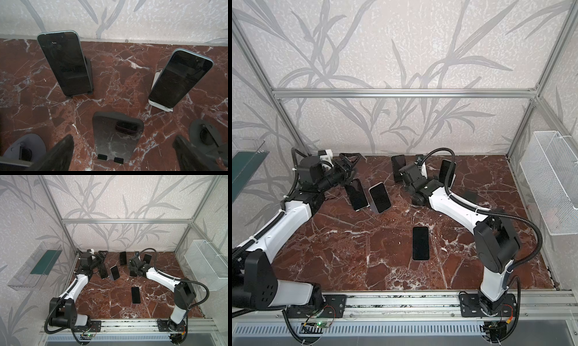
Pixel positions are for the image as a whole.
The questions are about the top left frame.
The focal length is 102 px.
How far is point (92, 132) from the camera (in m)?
0.253
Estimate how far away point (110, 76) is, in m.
0.324
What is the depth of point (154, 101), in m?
0.281
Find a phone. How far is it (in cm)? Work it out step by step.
Position in the image: (177, 80)
Edges: (163, 69), (192, 86)
Size in the image = √((192 − 163)² + (86 − 69)²) = 34 px
Actual size ≈ 7.2 cm
Depth = focal length × actual size / size in the image = 102 × 7.2 / 34 = 21.6 cm
